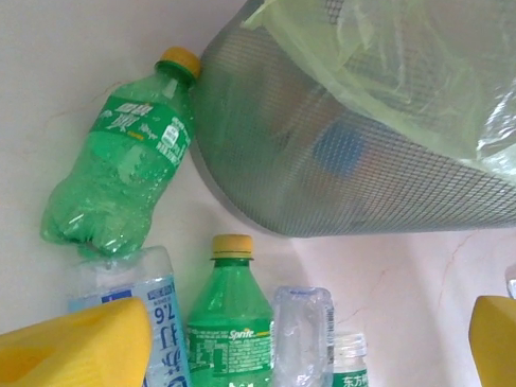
fingertips → the green Sprite bottle at 123,170 (mm)	198
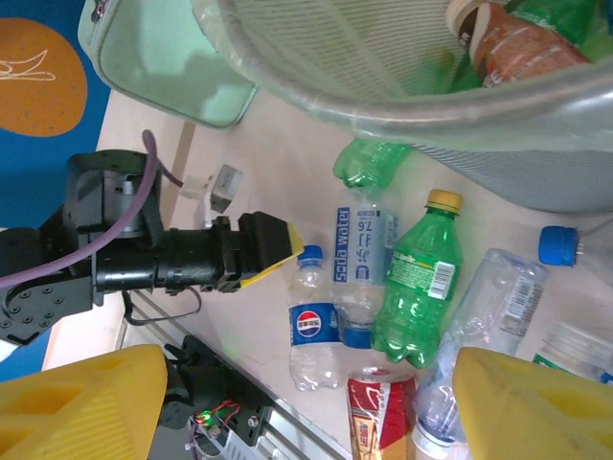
fingertips → the brown-labelled bottle at 509,48 (mm)	259
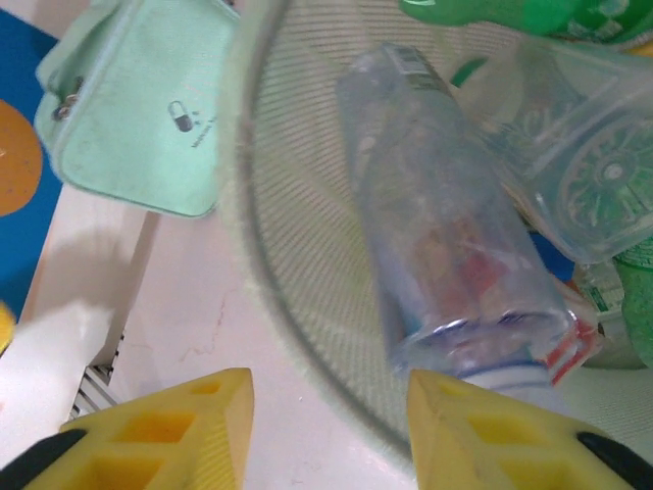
fingertips → the case at 144,102 (mm)	426
